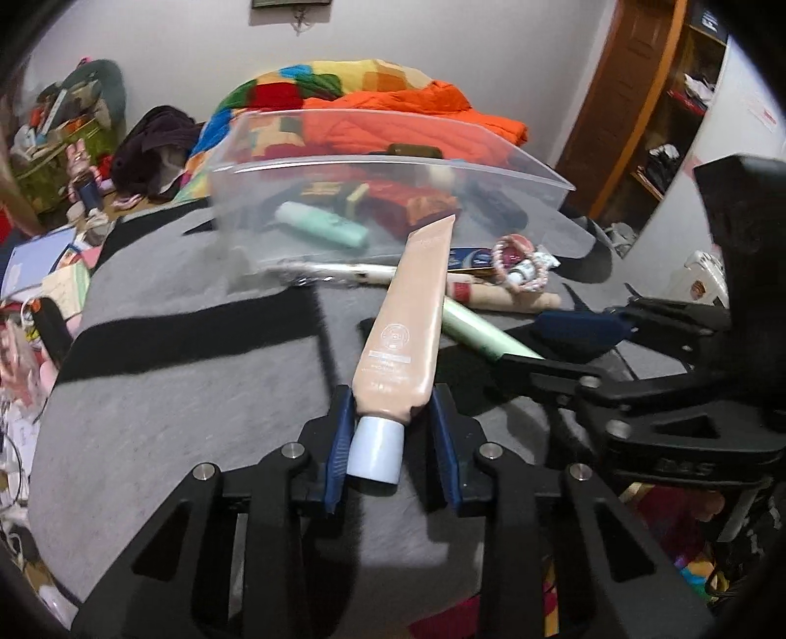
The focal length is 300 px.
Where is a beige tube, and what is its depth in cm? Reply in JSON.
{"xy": [413, 320], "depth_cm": 13.7}
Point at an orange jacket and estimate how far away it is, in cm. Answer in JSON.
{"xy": [408, 106], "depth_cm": 54.5}
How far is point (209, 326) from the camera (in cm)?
14.4
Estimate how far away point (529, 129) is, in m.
1.80
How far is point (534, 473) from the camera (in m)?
0.07
